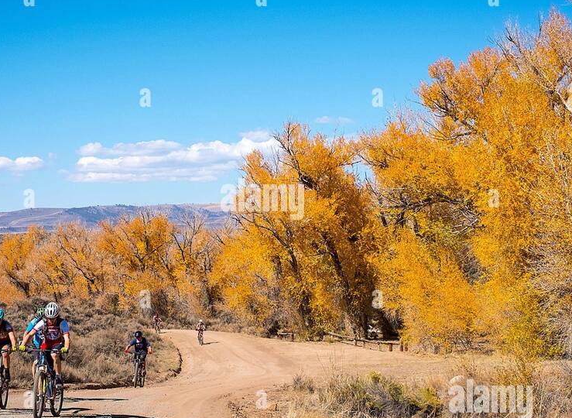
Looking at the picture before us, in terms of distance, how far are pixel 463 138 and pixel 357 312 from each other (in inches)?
532

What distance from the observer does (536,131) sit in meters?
26.2

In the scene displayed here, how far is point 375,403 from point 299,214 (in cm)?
2377

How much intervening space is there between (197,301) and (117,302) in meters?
7.97

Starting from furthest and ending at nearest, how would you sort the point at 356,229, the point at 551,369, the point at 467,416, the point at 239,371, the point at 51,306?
the point at 356,229 > the point at 239,371 > the point at 551,369 > the point at 467,416 > the point at 51,306

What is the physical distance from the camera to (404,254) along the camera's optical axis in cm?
3315

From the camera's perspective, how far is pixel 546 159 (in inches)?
744

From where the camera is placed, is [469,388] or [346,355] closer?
[469,388]

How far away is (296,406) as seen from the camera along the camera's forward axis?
15489mm

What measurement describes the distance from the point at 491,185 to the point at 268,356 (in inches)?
555

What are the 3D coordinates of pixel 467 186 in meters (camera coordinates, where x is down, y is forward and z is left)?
(-1.05, 28.50, -8.57)

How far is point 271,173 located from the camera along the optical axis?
136ft

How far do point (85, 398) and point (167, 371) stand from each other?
10.5 metres

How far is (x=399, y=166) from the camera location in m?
35.7

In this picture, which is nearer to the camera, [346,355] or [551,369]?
[551,369]

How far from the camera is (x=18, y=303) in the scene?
111ft

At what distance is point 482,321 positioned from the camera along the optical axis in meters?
27.1

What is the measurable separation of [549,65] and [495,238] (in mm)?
12659

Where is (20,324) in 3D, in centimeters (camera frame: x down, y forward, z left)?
(536, 2663, 1229)

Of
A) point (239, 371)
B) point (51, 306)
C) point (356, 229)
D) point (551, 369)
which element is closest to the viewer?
point (51, 306)

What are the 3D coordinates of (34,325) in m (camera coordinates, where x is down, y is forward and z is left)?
(2.33, 11.51, 5.03)

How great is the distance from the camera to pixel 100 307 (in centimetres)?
4781

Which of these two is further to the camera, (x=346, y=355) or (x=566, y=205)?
(x=346, y=355)
